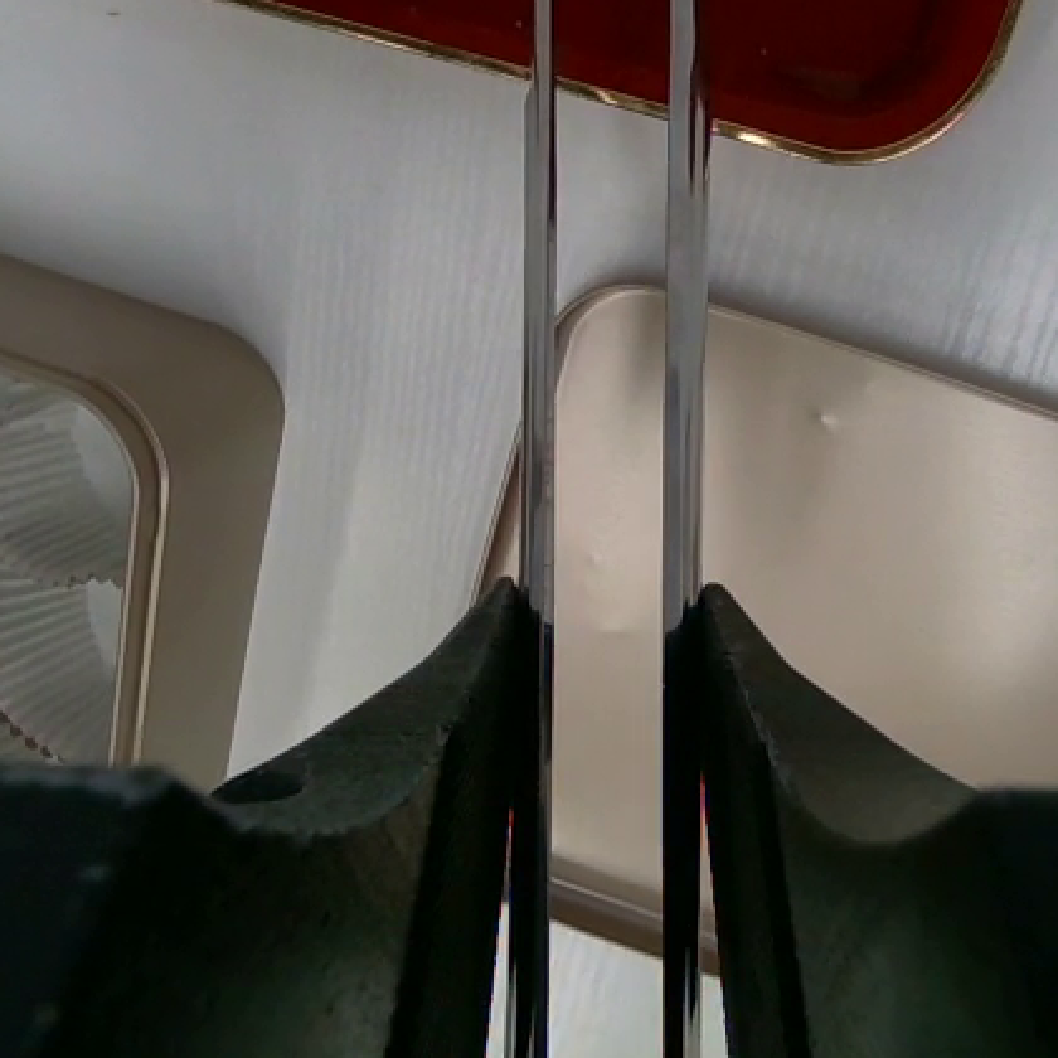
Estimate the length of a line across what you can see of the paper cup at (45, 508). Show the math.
Physical span ≈ 4.3 cm
Edge pixels: (45, 409), (45, 583)
Span in pixels = 583 - 409 = 174 px
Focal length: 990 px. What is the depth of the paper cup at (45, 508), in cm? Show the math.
Distance from the camera = focal length · physical span / span in pixels = 990 · 4.3 / 174 = 24.5 cm
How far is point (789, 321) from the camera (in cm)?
22.9
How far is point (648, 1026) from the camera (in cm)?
30.8
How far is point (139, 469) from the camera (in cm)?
20.0
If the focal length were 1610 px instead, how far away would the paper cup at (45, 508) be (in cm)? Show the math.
Distance from the camera = focal length · physical span / span in pixels = 1610 · 4.3 / 174 = 39.8 cm
